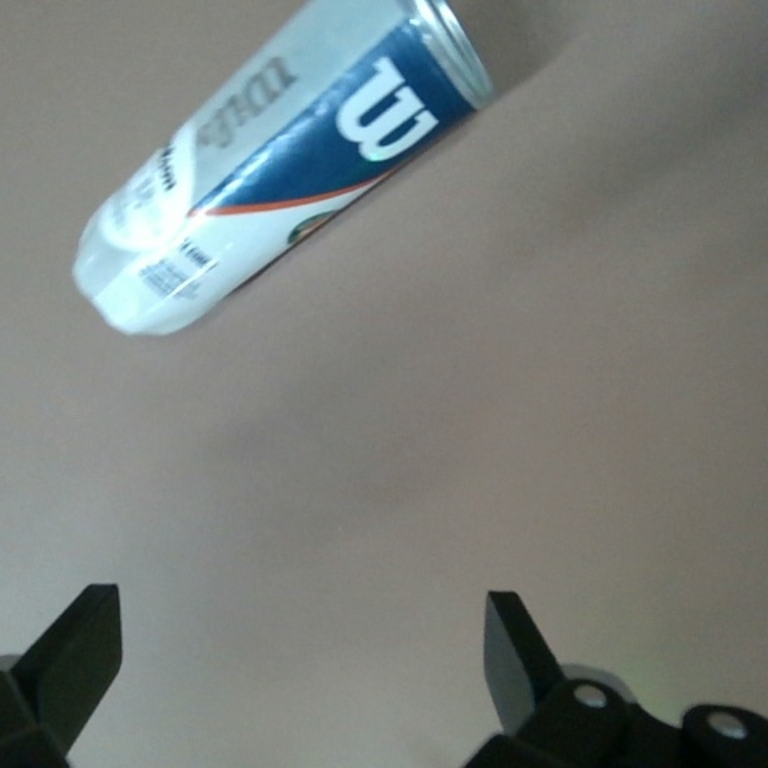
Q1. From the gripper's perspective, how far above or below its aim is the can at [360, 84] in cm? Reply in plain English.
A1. In the gripper frame, the vertical correction needed to align with the can is 17 centimetres up.

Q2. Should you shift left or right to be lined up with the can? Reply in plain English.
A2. Relative to the end effector, the can falls on the right.

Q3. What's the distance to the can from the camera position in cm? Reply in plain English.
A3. Seen from the camera, the can lies at a depth of 23 centimetres.

